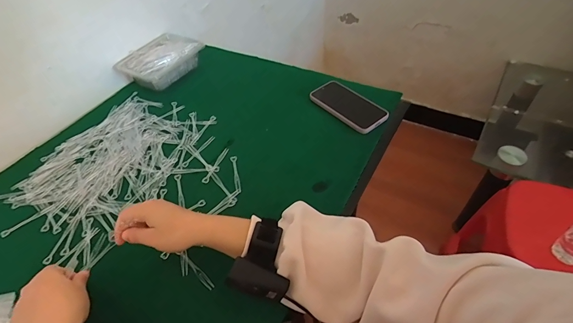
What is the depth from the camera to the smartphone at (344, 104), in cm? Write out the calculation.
Edges: (317, 88), (379, 125)
True size across the line of sight ≈ 14.7 cm
Size in pixels = sqrt((379 - 317)^2 + (125 - 88)^2) = 72 px
Focal length ≈ 320 px
Depth = focal length * true size / size in pixels = 320 * 14.7 / 72 = 65.3 cm
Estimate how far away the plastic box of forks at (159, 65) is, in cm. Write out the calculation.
Edges: (113, 67), (204, 45)
True size across the line of sight ≈ 22.8 cm
Size in pixels = sqrt((204 - 113)^2 + (67 - 45)^2) = 94 px
Depth = focal length * true size / size in pixels = 320 * 22.8 / 94 = 77.6 cm
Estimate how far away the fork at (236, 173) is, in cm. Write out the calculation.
Edges: (233, 156), (238, 194)
True size across the line of sight ≈ 6.8 cm
Size in pixels = sqrt((238 - 233)^2 + (194 - 156)^2) = 38 px
Depth = focal length * true size / size in pixels = 320 * 6.8 / 38 = 57.3 cm
